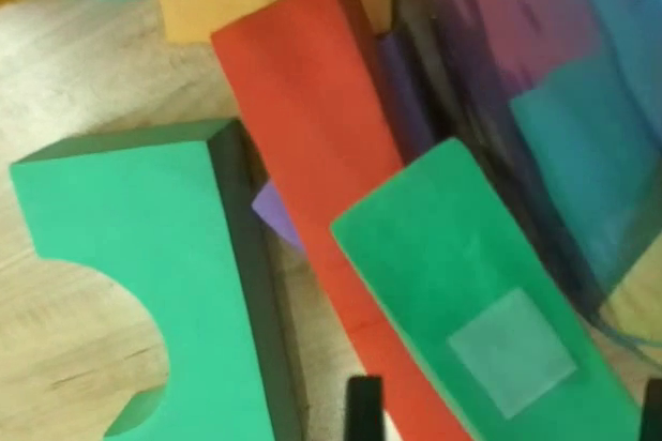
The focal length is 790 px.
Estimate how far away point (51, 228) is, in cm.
28.5
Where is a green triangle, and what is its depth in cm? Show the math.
Position in the image: (442, 242)
Endpoints: (442, 398), (573, 310)
Size in pixels = √((573 - 442)² + (398 - 310)²) = 158 px
True size ≈ 3.6 cm
Depth = focal length · true size / size in pixels = 790 · 3.6 / 158 = 18.0 cm
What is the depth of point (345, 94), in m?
0.21
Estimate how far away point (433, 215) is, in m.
0.18
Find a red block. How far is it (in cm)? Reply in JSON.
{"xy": [325, 155], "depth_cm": 21.9}
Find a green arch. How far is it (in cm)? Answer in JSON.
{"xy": [185, 305], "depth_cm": 29.4}
